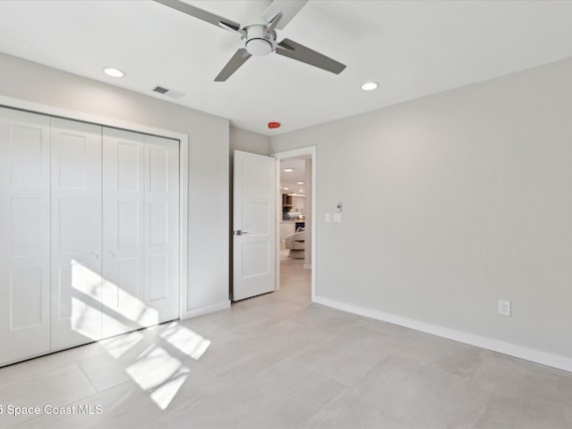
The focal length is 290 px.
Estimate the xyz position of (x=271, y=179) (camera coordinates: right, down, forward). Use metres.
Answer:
(-0.22, -0.55, 4.59)

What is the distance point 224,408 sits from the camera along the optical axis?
6.18 ft

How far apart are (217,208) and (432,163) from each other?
2.55 meters

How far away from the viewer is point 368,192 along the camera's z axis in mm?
3596

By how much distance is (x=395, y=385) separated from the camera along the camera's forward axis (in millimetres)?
2144

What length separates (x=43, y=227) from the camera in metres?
2.54

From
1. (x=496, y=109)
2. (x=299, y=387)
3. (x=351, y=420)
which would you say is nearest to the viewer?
(x=351, y=420)

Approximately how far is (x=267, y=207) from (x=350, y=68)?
8.00ft

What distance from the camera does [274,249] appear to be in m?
4.64

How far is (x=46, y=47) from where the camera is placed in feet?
7.38

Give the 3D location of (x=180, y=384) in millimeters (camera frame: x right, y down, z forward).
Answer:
(-765, 1231, 2143)

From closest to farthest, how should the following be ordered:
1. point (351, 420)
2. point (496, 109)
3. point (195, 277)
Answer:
point (351, 420), point (496, 109), point (195, 277)

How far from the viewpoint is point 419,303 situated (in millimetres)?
3174

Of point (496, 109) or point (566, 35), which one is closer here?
point (566, 35)

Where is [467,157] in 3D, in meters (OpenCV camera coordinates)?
(1.76, -0.56, 2.85)

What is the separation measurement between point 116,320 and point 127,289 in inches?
12.2

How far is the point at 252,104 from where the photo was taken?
339cm

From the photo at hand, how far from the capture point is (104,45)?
7.28 ft

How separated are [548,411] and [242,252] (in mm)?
3336

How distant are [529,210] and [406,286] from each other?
1.35 m

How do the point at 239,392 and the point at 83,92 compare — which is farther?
the point at 83,92

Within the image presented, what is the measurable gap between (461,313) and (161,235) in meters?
3.24
